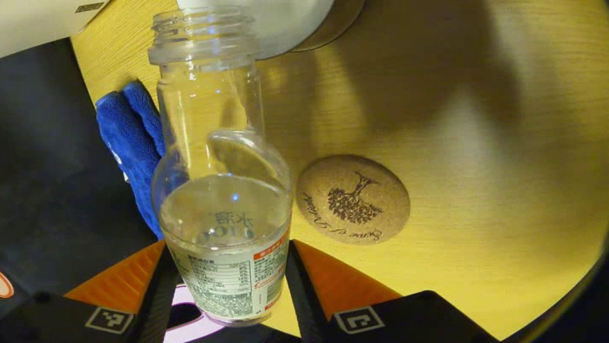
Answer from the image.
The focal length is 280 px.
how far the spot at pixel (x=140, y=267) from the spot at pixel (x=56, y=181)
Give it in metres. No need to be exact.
0.38 metres
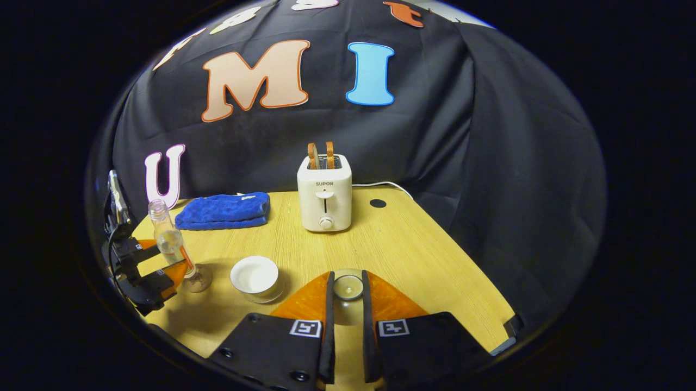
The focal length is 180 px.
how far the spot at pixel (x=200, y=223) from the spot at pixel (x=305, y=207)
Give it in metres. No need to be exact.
0.36 metres
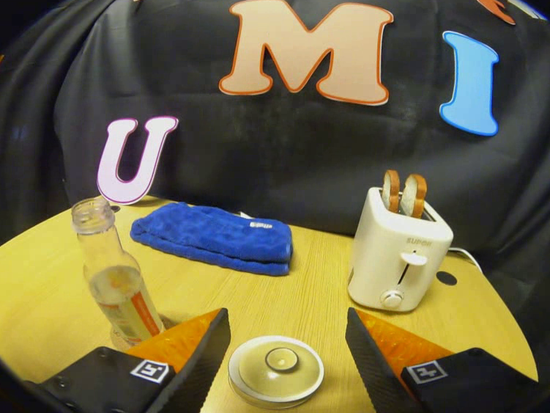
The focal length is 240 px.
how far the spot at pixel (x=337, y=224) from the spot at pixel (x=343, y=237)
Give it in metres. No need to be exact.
0.04 metres
